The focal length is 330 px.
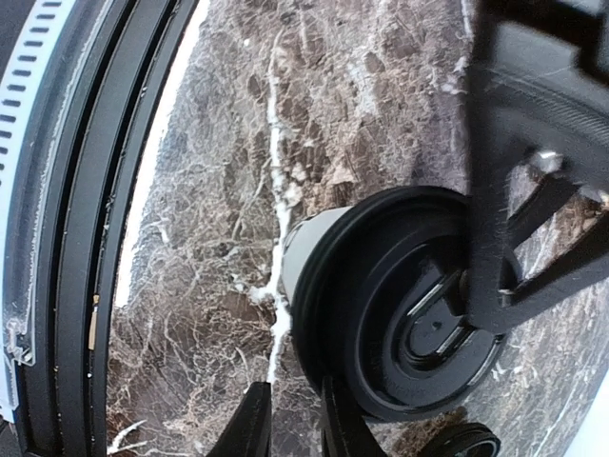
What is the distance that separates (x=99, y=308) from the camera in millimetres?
182

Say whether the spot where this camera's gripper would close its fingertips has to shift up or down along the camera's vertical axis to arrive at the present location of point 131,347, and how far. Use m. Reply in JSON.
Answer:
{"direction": "down", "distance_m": 0.027}

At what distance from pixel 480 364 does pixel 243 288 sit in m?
0.144

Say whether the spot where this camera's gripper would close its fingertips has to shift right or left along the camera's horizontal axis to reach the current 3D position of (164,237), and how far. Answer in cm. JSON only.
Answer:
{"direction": "left", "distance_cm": 8.0}

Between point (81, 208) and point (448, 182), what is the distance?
10.06 inches

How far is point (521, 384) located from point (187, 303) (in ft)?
1.164

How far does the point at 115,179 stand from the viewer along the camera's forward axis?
178 millimetres

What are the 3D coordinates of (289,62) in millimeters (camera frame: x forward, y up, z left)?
(192, 108, 4)

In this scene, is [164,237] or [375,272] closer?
[375,272]

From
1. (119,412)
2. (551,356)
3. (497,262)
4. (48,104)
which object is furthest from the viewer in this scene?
(551,356)

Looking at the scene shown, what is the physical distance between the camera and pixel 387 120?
210mm

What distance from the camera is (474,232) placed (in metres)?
0.071

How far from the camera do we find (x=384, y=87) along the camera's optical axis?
0.207 meters

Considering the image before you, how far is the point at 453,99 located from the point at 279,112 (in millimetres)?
138

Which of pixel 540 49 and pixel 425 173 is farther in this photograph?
pixel 425 173

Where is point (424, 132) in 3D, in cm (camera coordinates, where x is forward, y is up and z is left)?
(21.7, 7.0, -9.4)

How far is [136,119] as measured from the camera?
0.176m

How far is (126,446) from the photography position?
19.3 centimetres

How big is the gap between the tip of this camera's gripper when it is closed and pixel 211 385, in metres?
0.136

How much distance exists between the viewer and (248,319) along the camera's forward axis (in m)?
0.204

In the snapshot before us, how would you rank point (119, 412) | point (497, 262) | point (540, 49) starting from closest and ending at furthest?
point (540, 49), point (497, 262), point (119, 412)

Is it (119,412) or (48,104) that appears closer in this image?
(48,104)

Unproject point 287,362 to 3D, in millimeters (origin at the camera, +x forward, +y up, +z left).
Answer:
(213, -92, 5)

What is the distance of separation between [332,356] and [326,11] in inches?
8.48

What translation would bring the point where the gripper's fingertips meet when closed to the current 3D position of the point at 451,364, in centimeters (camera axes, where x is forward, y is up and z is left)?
(0.0, 0.7, -5.1)

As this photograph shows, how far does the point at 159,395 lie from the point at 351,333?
0.590ft

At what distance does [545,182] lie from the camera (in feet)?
0.332
